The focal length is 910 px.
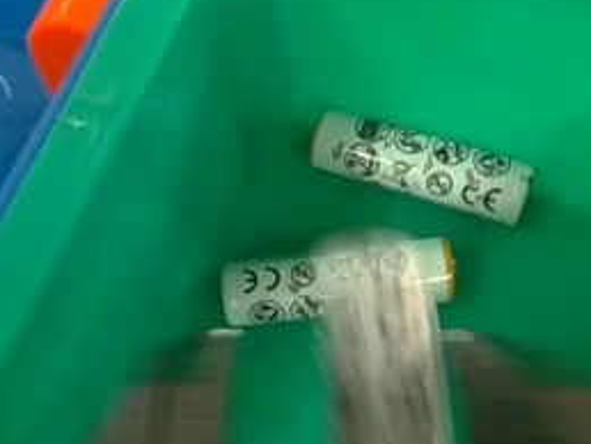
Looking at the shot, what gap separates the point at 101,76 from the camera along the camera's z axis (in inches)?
5.65

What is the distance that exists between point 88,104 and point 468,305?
0.10 metres

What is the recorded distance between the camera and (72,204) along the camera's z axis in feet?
0.43

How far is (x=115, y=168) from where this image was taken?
0.14 metres

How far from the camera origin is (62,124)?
0.14 meters

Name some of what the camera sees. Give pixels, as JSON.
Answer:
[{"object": "green bin", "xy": [56, 433]}]

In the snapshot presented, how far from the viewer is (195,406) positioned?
0.240 feet

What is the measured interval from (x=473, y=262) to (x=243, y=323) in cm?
5.3

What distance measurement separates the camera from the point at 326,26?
0.19m

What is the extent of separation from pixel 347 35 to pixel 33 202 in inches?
3.35

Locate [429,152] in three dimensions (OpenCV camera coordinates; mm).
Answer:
(29, -15, 207)

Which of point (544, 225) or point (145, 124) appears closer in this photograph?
point (145, 124)

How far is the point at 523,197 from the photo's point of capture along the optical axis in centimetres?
20.5

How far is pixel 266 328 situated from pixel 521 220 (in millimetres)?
62

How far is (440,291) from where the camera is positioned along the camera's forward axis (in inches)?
7.55

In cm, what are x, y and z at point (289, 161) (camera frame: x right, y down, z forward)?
(-0.2, -1.4, 21.7)
